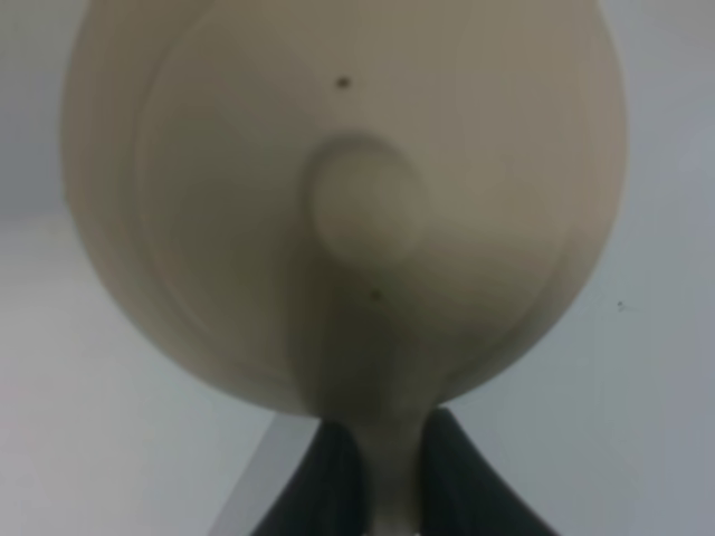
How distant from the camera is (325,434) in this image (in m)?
0.106

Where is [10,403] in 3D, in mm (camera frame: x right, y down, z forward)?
(-111, 43, 218)

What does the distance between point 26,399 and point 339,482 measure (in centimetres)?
16.7

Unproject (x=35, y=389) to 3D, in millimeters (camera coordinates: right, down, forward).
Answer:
(-104, 39, 221)

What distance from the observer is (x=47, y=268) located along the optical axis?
0.191 meters

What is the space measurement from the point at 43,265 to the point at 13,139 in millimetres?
45

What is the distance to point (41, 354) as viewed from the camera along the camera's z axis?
21.4 centimetres

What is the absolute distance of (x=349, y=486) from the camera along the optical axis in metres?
0.093

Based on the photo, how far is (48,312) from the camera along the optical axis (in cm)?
20.4

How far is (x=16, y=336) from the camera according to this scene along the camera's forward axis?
0.659 feet

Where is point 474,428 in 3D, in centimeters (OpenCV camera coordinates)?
(4.6, 6.4, 27.3)

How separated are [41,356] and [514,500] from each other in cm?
17.5

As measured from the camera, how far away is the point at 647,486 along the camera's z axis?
302 millimetres

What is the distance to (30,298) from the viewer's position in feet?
0.640

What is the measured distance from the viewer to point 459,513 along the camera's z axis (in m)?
0.084

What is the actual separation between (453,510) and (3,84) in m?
0.128
